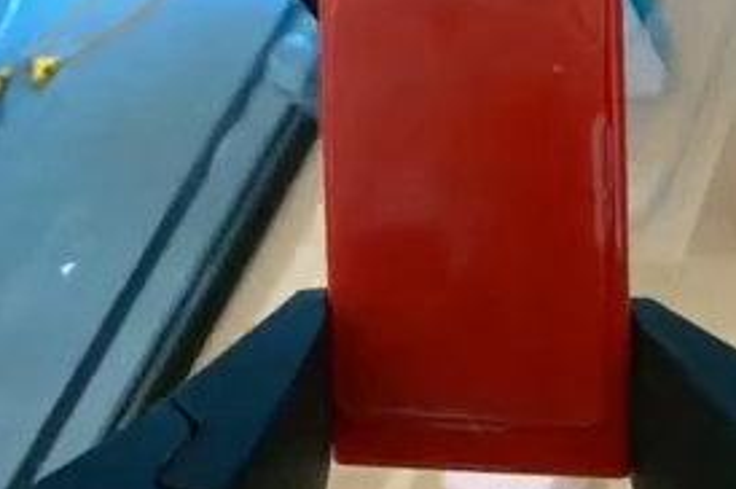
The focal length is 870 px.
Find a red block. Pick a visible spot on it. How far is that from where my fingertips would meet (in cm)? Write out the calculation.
Where the fingertips would meet: pixel (470, 332), depth ≈ 11.0 cm
Red block: pixel (474, 95), depth ≈ 9.5 cm
Forward = object depth - fingertip depth = 9.5 - 11.0 = -1.5 cm
Right of the fingertips ≈ -0.1 cm
Down from the fingertips ≈ -2.8 cm
Distance = sqrt(forward^2 + right^2 + down^2) = sqrt((-1.5)^2 + (-0.1)^2 + (-2.8)^2) = 3.2 cm
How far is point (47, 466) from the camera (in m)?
1.79
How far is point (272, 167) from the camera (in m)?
0.52
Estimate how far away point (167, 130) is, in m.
2.30
